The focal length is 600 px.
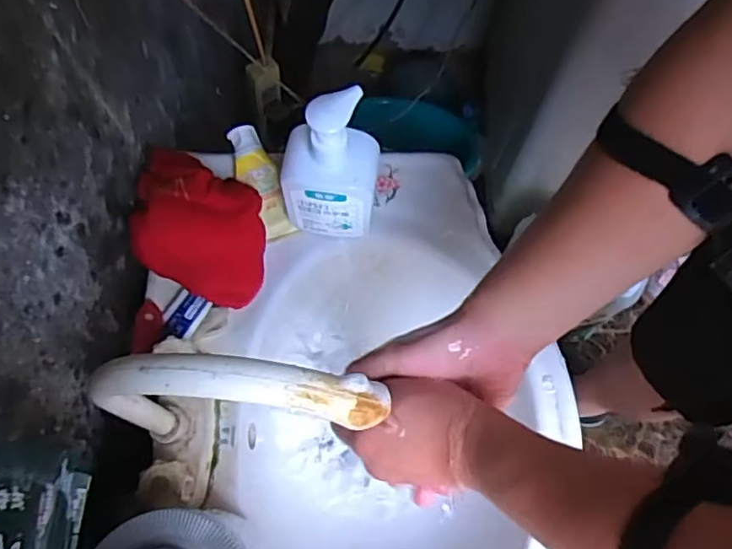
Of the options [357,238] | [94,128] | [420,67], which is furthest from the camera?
[420,67]

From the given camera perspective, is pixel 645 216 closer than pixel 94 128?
Yes

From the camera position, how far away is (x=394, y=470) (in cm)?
43.0

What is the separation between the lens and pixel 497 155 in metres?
1.253

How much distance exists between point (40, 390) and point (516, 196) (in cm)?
99.3

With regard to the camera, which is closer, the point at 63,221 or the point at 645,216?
the point at 645,216

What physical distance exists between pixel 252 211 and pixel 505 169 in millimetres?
779

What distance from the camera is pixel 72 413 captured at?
0.467m

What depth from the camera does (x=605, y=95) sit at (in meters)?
0.947

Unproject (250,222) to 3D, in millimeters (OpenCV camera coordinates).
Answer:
(-112, -51, 583)

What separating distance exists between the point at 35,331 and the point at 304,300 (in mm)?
269

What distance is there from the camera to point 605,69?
91.8 cm

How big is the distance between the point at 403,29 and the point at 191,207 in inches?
46.97

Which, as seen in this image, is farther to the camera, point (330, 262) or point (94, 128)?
point (330, 262)

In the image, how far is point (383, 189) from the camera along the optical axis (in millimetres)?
646

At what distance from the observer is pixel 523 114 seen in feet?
3.596

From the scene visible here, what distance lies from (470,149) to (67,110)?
1.180 metres

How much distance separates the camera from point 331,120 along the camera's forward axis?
45.1cm

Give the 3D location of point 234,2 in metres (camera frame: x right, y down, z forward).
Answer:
(-0.207, -0.427, 0.939)

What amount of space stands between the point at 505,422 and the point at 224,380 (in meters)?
0.190

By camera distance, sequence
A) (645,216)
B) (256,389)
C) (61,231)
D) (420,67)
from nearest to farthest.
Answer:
(256,389)
(645,216)
(61,231)
(420,67)

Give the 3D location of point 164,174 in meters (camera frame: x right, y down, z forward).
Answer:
(-0.191, -0.095, 0.569)

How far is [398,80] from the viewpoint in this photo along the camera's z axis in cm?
157.2
